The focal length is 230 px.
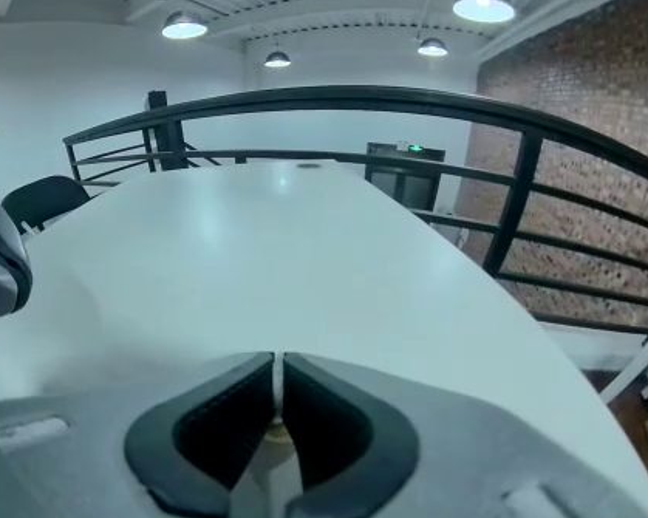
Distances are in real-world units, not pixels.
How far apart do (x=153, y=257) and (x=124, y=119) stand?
133.9 cm

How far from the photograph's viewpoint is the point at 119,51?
1.747 metres

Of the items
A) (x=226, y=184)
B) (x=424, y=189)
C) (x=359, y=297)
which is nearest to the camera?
(x=359, y=297)

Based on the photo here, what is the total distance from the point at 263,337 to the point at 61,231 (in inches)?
15.69

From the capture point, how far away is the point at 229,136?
4.496 meters

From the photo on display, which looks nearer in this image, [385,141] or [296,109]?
[296,109]

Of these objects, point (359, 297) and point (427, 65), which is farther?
point (427, 65)

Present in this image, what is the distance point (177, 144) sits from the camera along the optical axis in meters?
0.880

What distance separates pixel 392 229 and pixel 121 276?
30.1 centimetres

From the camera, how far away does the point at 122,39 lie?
5.535ft

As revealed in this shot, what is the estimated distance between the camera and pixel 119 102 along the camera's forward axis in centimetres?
211.7

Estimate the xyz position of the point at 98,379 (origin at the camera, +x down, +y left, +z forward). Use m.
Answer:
(0.082, 0.136, 0.099)

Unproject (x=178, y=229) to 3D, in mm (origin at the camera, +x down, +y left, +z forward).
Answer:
(-35, 185, 262)

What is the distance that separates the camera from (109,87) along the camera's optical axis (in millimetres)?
1864

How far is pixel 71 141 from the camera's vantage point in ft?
3.236

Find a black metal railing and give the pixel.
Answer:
[526,132]

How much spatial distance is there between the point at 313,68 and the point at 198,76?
250.6 cm

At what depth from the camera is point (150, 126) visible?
2.809ft
